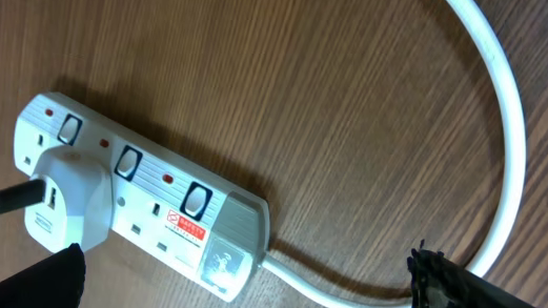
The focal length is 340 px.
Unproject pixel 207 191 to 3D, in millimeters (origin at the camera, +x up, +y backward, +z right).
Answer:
(-23, -206, -41)

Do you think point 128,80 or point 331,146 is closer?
point 331,146

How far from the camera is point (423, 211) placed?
0.615 ft

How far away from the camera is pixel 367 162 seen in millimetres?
191

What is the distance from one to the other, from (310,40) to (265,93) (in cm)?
3.9

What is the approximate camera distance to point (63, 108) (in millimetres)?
232

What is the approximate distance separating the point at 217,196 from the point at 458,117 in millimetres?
135

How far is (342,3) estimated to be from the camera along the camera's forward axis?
0.575ft

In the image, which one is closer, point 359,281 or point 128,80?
point 359,281

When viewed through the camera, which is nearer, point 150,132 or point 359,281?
point 359,281

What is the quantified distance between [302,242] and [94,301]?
212 millimetres

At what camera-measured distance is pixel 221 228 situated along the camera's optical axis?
0.204 m

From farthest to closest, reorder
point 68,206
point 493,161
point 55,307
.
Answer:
point 68,206 > point 493,161 > point 55,307

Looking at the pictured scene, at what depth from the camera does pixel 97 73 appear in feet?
0.781

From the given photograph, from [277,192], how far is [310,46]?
3.50 inches

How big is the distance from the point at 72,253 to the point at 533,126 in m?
0.191

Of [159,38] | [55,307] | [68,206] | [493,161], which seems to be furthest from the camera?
[159,38]

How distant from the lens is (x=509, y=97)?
0.155 metres

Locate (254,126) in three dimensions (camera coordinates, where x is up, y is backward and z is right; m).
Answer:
(0.017, -0.207, -0.013)

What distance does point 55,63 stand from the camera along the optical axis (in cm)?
25.0

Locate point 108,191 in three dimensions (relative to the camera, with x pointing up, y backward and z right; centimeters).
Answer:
(-2.5, -21.6, -10.8)

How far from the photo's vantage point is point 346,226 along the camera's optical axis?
0.203 metres

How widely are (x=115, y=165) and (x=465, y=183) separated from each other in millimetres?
206
